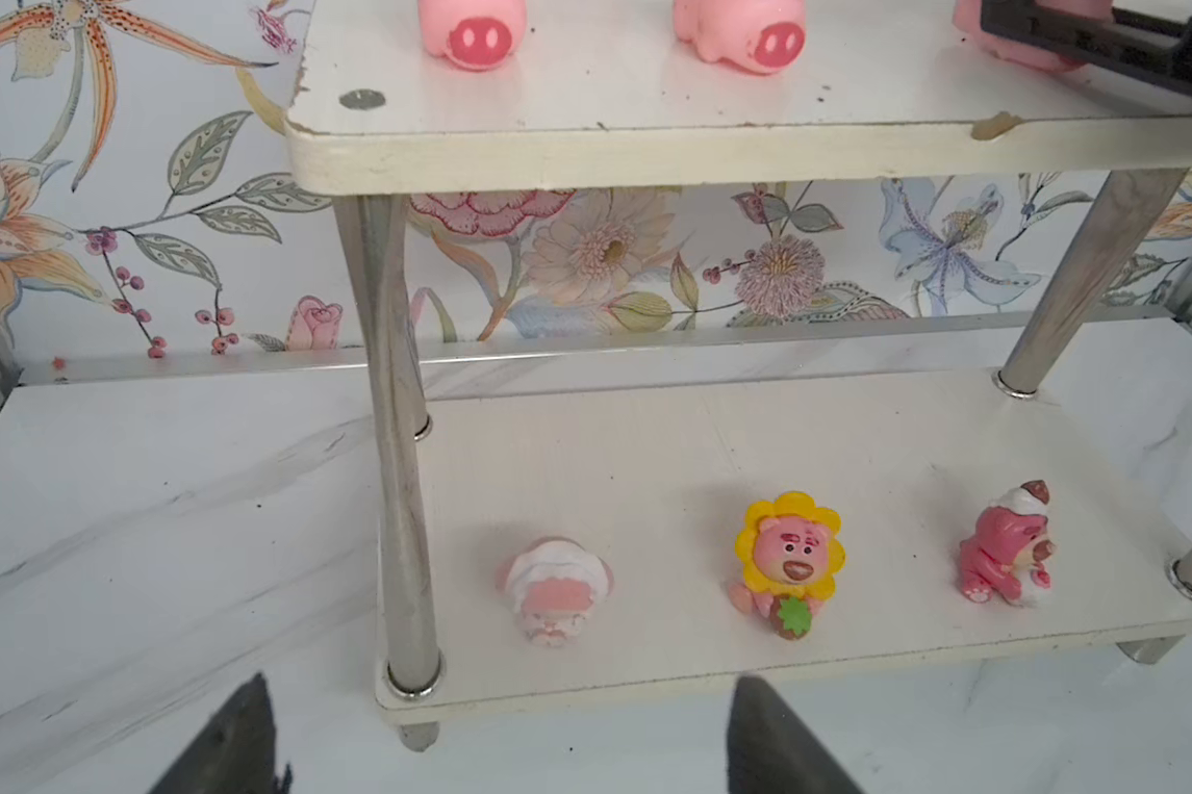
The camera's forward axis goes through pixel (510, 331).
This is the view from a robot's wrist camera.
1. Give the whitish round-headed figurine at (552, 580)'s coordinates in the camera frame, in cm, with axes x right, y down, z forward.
(2.3, 11.6, 33.9)
